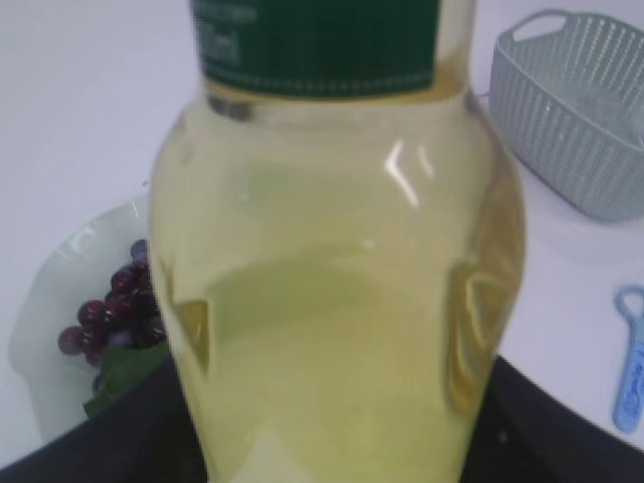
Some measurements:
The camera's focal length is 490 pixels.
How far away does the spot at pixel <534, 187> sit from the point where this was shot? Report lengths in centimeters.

49.8 cm

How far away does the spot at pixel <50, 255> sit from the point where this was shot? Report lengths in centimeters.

45.3 cm

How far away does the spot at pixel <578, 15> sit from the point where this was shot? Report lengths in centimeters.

53.7 cm

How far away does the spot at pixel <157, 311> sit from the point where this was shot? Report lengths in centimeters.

35.0 cm

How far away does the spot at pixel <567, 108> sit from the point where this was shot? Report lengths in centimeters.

41.5 cm

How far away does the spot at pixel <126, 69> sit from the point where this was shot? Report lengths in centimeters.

67.6 cm

